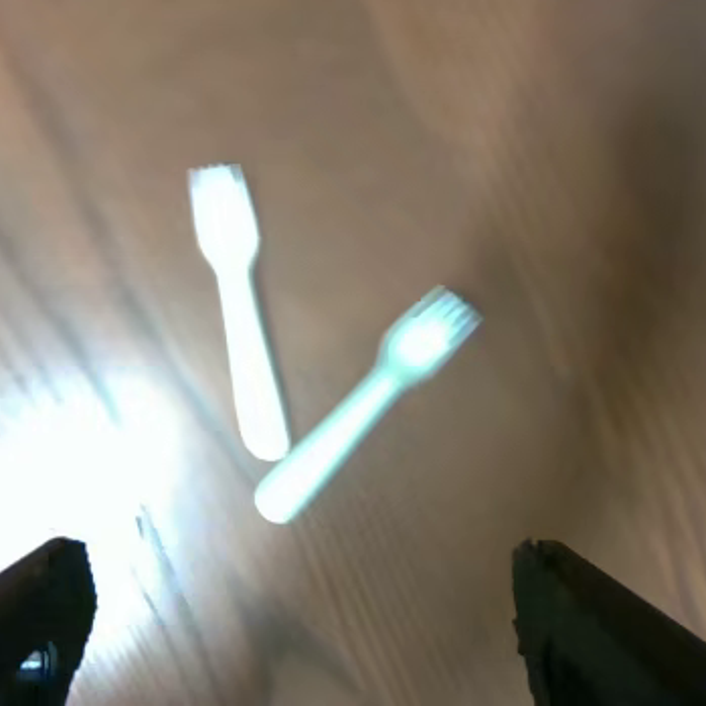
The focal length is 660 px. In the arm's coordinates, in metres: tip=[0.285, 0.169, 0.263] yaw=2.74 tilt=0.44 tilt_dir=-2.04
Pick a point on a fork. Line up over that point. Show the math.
Fork: at (423, 338)
Going straight down, the gripper lands at: (279, 396)
Error right in the image ≈ 0.080 m
Error up in the image ≈ 0.033 m
Image right, in the arm's axes = (cos(yaw), sin(yaw)) = (cos(2.74), sin(2.74)) = (-0.920, 0.391)
Image up, in the arm's axes = (-sin(yaw), cos(yaw)) = (-0.391, -0.920)
Move = error right · image right + error up · image up = 0.080 · (-0.920, 0.391) + 0.033 · (-0.391, -0.920) = (-0.087, 0.001) m
Goal = tip + move = (0.285, 0.169) + (-0.087, 0.001) = (0.198, 0.170) m
Length of the move = √((-0.087)² + 0.001²) = 0.087 m
Lined up before moving (within 0.02 m)? 0.087 ≥ 0.02, so no
